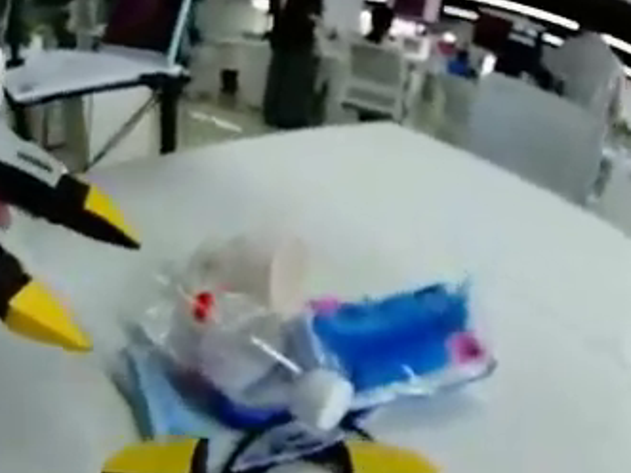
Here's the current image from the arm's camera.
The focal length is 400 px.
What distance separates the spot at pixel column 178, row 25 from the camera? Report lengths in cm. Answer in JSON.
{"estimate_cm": 52.4}
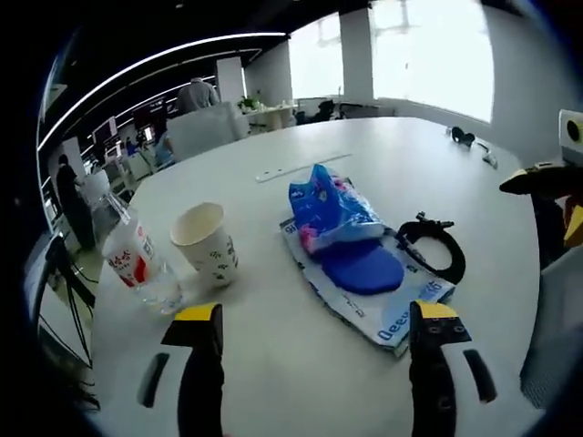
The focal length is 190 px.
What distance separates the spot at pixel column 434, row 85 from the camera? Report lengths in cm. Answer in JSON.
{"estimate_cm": 151.7}
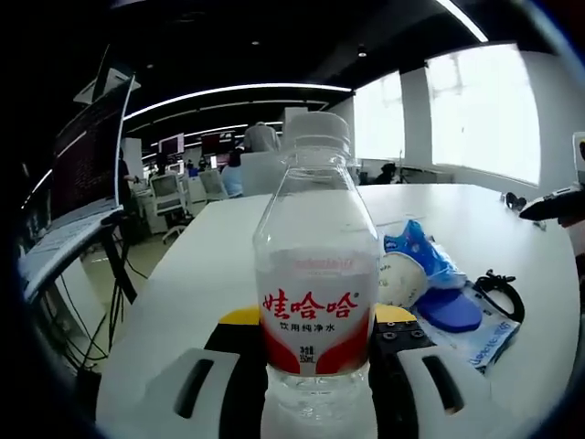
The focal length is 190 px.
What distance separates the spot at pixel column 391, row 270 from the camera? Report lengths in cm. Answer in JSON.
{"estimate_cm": 17.7}
